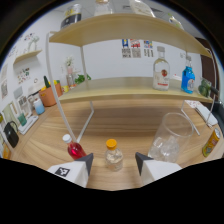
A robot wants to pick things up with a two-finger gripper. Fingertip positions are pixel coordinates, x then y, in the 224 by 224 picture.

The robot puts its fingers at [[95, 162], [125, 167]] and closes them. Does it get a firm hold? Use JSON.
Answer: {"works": false, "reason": "misses"}

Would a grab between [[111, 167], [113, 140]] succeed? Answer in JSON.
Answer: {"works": true}

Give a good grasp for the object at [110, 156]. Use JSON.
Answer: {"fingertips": [[99, 151], [125, 157]]}

